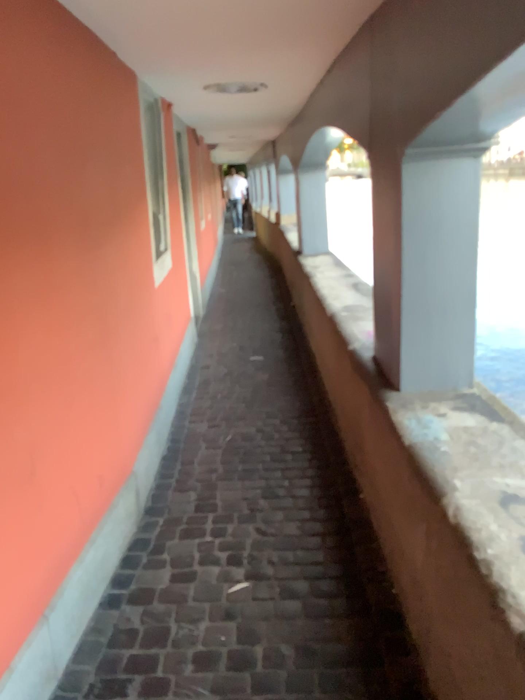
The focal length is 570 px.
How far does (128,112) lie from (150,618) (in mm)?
2161

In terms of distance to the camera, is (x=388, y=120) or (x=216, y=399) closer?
(x=388, y=120)

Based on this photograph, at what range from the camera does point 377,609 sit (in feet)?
6.23

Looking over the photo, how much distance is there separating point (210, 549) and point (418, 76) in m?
1.80

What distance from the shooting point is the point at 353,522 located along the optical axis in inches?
93.7

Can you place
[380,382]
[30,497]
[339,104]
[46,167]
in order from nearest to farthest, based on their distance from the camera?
1. [30,497]
2. [46,167]
3. [380,382]
4. [339,104]

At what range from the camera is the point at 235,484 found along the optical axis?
2.72 metres

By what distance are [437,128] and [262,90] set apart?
219 centimetres

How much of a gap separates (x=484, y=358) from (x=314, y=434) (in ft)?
4.27

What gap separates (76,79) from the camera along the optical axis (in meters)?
1.95

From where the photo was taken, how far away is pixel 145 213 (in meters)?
3.03

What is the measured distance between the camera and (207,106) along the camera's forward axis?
4223mm

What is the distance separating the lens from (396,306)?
2090mm

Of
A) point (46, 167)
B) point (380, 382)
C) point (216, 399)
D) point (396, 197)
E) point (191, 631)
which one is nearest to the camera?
point (46, 167)

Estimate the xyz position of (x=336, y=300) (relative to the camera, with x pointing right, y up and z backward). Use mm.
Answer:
(524, 290, -3986)

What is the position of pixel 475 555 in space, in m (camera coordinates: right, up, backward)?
(0.47, -0.47, -1.25)

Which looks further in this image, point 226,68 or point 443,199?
point 226,68

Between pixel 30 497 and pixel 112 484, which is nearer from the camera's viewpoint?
pixel 30 497

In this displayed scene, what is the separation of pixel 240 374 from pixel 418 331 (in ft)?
7.52

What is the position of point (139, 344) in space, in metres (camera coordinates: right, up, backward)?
(-0.59, -0.01, -2.75)

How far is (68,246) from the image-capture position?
1839 mm

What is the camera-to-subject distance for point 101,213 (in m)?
2.17

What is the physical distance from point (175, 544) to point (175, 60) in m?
2.12
